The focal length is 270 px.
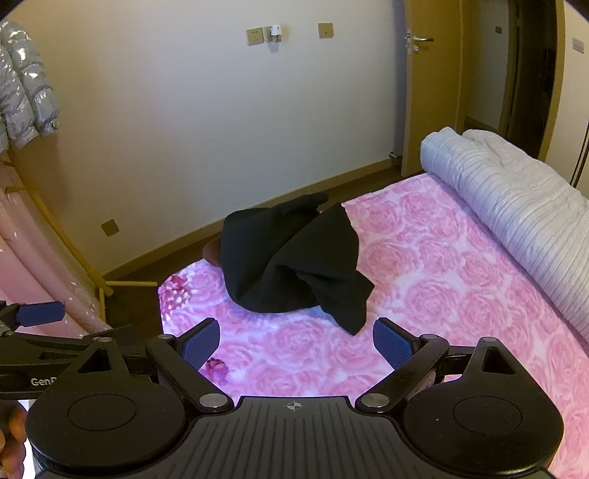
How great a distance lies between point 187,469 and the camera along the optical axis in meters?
0.04
